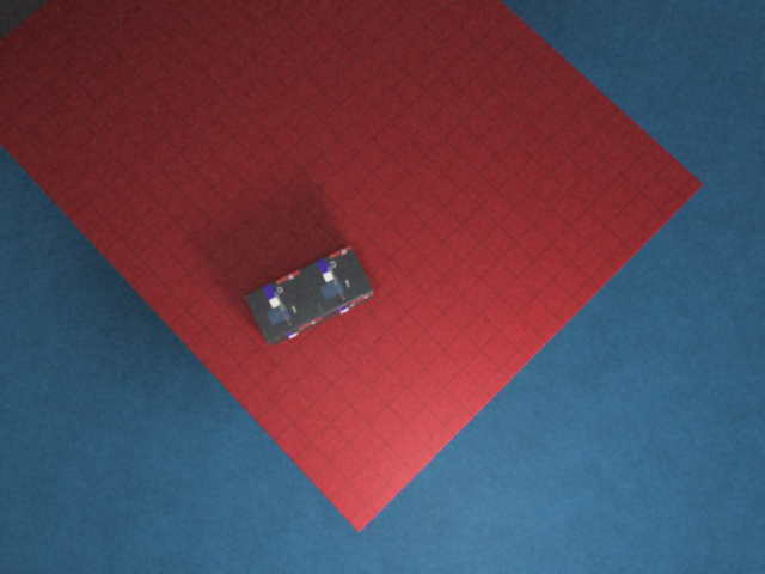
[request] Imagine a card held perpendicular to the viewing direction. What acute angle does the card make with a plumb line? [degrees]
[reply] 79
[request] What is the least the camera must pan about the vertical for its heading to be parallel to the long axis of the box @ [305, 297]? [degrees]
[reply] 66
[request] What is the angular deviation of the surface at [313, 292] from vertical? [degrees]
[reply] 90
